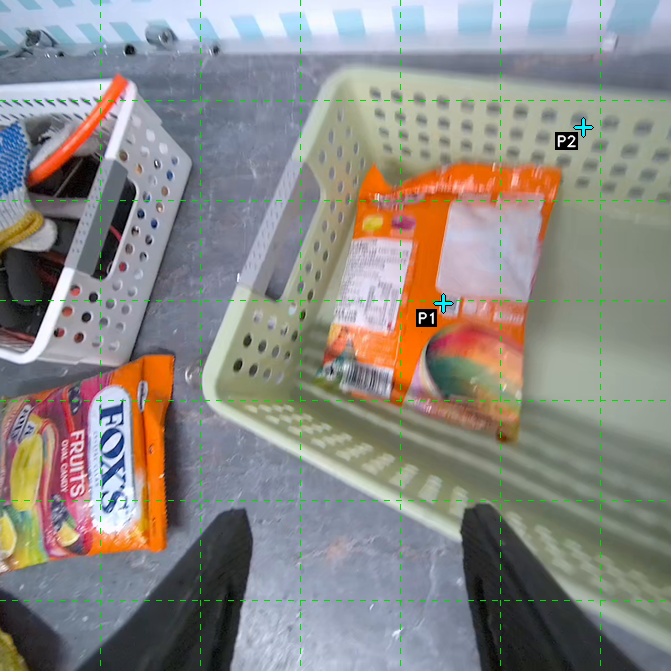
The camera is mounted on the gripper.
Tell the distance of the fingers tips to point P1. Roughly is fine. 17 cm
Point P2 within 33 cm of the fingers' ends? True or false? true
